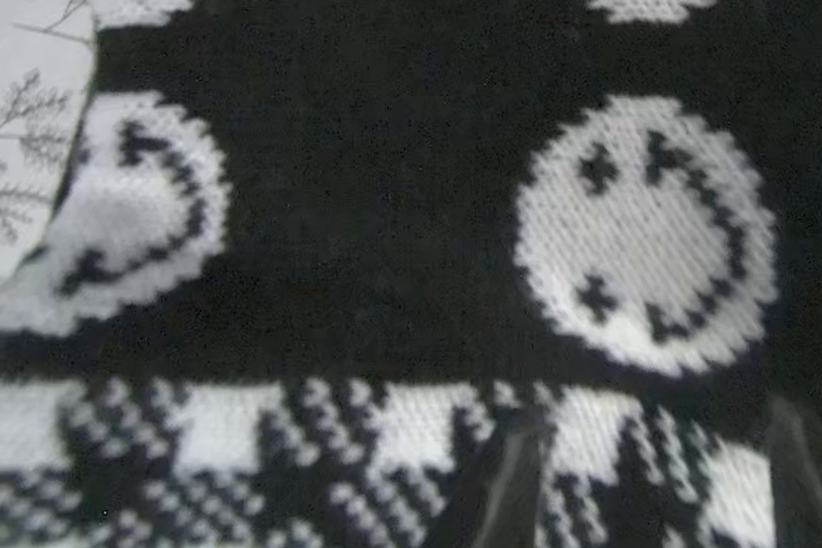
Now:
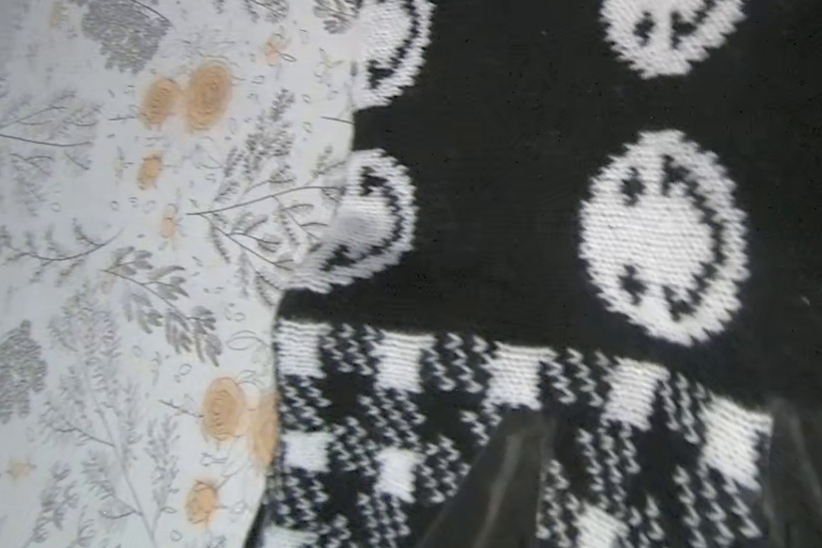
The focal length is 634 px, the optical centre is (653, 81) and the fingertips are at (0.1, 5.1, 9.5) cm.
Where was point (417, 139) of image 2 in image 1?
[226, 82]
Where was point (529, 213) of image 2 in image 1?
[430, 200]
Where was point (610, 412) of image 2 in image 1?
[558, 462]
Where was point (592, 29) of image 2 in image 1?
out of view
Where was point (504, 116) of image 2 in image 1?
[383, 56]
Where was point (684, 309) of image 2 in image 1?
[675, 332]
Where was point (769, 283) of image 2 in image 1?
[806, 305]
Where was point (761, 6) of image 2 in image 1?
out of view
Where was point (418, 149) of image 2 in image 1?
[229, 97]
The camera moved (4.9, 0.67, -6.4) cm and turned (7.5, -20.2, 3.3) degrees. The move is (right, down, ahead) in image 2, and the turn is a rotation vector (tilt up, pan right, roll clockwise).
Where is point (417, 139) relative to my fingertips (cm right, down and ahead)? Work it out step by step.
Match in image 1: (226, 82)
Lens distortion: small
With the camera's turn undone = (226, 82) rotated by (-7.5, 20.2, -3.3) degrees = (498, 175)
Disparity in x = 498 − 417 = 81 px
Pixels from centre = 498 − 653 = -155 px
Depth = (focal length × move right − pixels from centre × move ahead) ÷ disparity = (634 × 4.9 − (-155) × (-6.4)) ÷ 81 = (3106.6 − 992) ÷ 81 = 2114.6 ÷ 81 = 26.1 cm
Right of the camera ≈ -9.8 cm
Down from the camera ≈ 2.2 cm
Offset = (right, down, depth) − fingertips = (-9.8, 2.2, 26.1) − (0.1, 5.1, 9.5) = (-9.9, -2.9, 16.6) cm
Between the fingers? no
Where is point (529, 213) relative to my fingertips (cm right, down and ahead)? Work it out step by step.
Match in image 1: (430, 200)
Lens distortion: small
With the camera's turn undone = (430, 200) rotated by (-7.5, 20.2, -3.3) degrees = (668, 286)
Disparity in x = 668 − 529 = 139 px
Pixels from centre = 668 − 653 = 15 px
Depth = (focal length × move right − pixels from centre × move ahead) ÷ disparity = (634 × 4.9 − 15 × (-6.4)) ÷ 139 = (3106.6 − (-96)) ÷ 139 = 3202.6 ÷ 139 = 23.0 cm
Right of the camera ≈ -4.5 cm
Down from the camera ≈ 4.5 cm
Offset = (right, down, depth) − fingertips = (-4.5, 4.5, 23.0) − (0.1, 5.1, 9.5) = (-4.6, -0.6, 13.5) cm
Between the fingers? no
